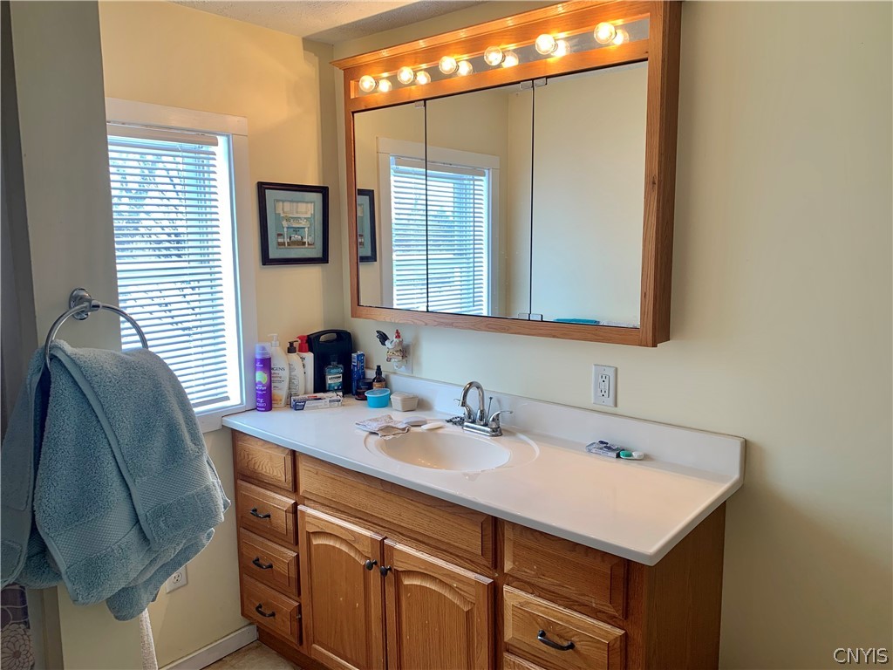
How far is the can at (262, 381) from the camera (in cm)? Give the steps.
Opposite edges: (262, 343), (264, 411)
True span ≈ 23.5 cm
Span in pixels = sqrt((264 - 262)^2 + (411 - 343)^2) = 68 px
Focal length ≈ 670 px
Distance from the camera = focal length * true span / span in pixels = 670 * 23.5 / 68 = 231.5 cm
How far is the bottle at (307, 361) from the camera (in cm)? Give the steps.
Opposite edges: (302, 335), (312, 393)
True span ≈ 21.8 cm
Span in pixels = sqrt((312 - 302)^2 + (393 - 335)^2) = 59 px
Distance from the camera = focal length * true span / span in pixels = 670 * 21.8 / 59 = 247.6 cm
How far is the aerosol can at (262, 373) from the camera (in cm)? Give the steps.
Opposite edges: (262, 343), (264, 411)
True span ≈ 23.5 cm
Span in pixels = sqrt((264 - 262)^2 + (411 - 343)^2) = 68 px
Distance from the camera = focal length * true span / span in pixels = 670 * 23.5 / 68 = 231.5 cm
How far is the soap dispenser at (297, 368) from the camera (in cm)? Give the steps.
Opposite edges: (294, 340), (297, 395)
True span ≈ 20.0 cm
Span in pixels = sqrt((297 - 294)^2 + (395 - 340)^2) = 55 px
Distance from the camera = focal length * true span / span in pixels = 670 * 20.0 / 55 = 243.6 cm
